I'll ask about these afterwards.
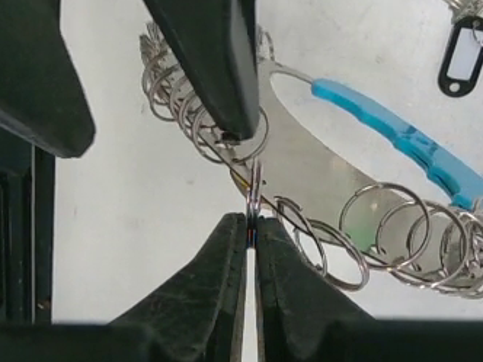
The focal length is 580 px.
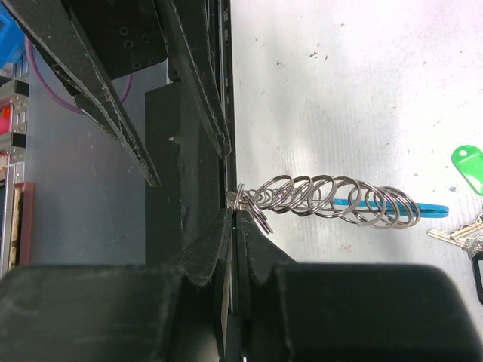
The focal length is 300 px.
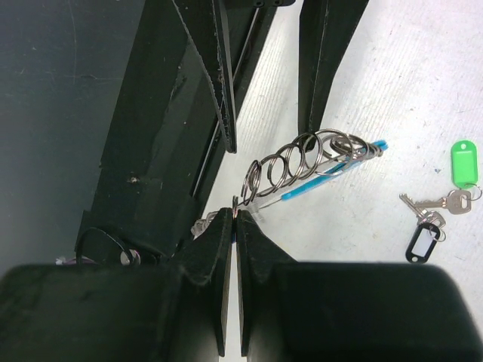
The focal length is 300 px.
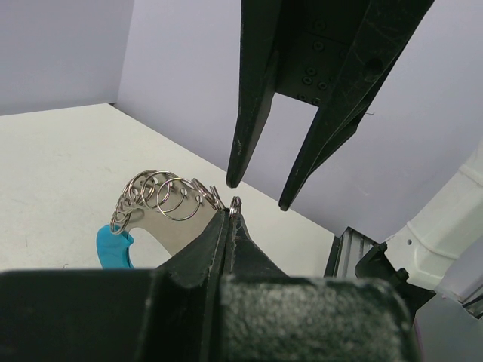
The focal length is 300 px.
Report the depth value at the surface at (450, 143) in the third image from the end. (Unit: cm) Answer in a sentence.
Relative to the camera, the surface at (450, 143) in the third image from the end sits at a depth of 26.6 centimetres.
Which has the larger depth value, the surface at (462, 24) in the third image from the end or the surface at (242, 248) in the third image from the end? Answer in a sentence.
Measured from the camera, the farther of the surface at (462, 24) in the third image from the end and the surface at (242, 248) in the third image from the end is the surface at (462, 24) in the third image from the end.
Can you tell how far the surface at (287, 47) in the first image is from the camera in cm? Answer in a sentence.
The camera is separated from the surface at (287, 47) in the first image by 33.5 centimetres.
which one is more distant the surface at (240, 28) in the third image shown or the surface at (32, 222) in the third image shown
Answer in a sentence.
From the camera's viewpoint, the farther of the surface at (240, 28) in the third image shown and the surface at (32, 222) in the third image shown is the surface at (32, 222) in the third image shown.
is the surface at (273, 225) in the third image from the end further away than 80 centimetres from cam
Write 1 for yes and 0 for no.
0
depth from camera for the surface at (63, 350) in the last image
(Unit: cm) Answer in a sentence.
The range from the camera to the surface at (63, 350) in the last image is 2.9 centimetres.
